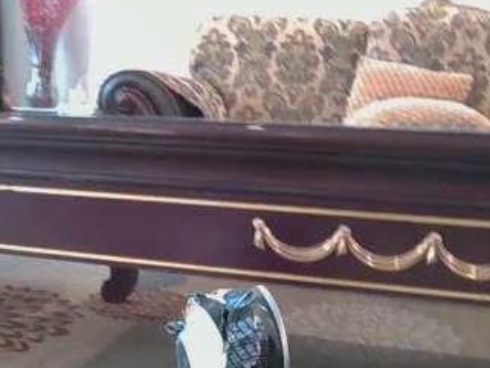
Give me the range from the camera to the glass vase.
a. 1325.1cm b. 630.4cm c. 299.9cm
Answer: c.
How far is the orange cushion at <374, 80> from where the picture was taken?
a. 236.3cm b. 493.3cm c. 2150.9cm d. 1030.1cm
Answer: a.
